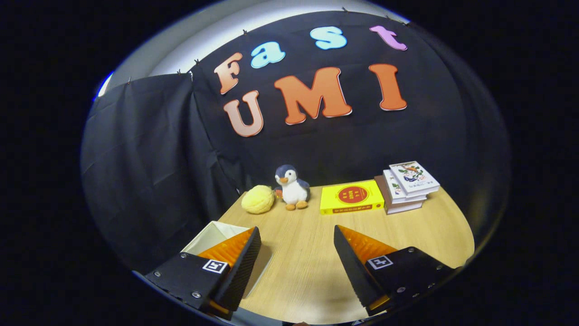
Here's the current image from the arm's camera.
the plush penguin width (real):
11.6 centimetres
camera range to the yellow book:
56.4 centimetres
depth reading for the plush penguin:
64.6 centimetres
